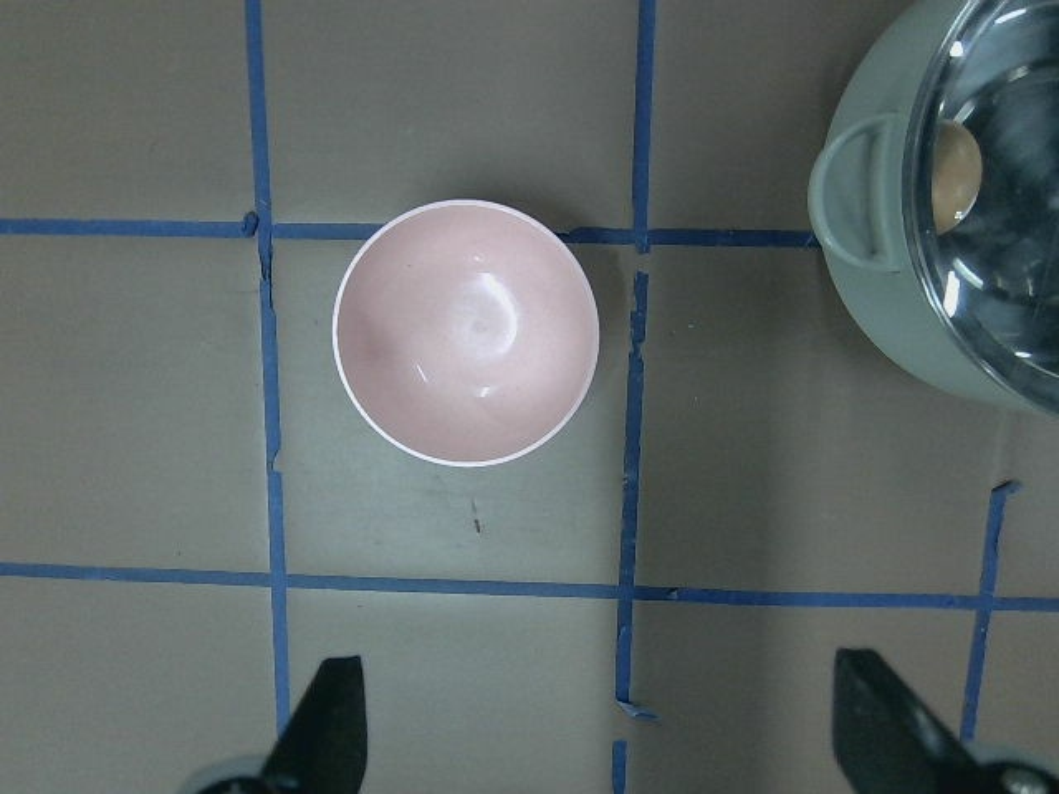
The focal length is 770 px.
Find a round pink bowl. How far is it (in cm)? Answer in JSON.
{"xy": [465, 326], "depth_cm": 48.6}
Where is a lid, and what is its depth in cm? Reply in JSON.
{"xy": [980, 189], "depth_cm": 42.5}
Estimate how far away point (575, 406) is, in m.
0.431
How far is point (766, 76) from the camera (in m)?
0.457
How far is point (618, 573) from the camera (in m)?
0.519
